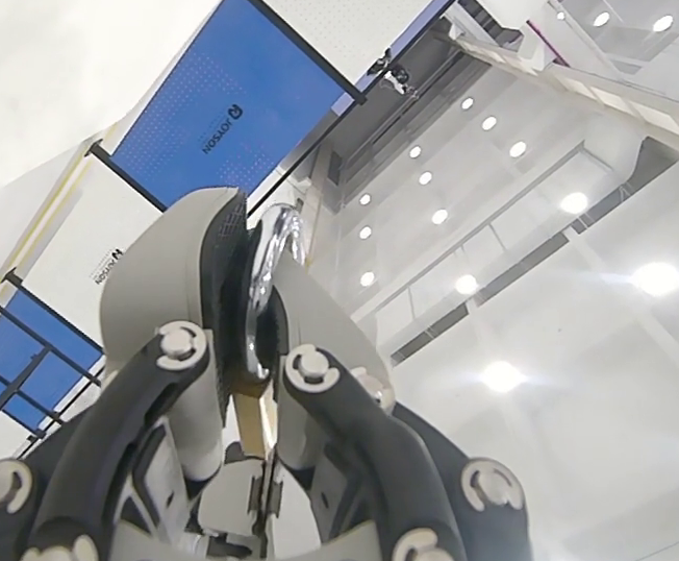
Tell me how far into the scene the surface at (658, 121) sits, measured from the camera.
Options: 3451 centimeters | 938 centimeters | 1799 centimeters
Answer:
938 centimeters
Tell me how far into the scene the surface at (424, 221) sits, measured from the camera.
Options: 629 centimeters | 349 centimeters | 2043 centimeters | 1133 centimeters
Answer:
1133 centimeters
Tell me how far into the scene the surface at (632, 419) sits, measured from the camera.
Options: 1445 centimeters | 811 centimeters | 455 centimeters
Answer:
811 centimeters
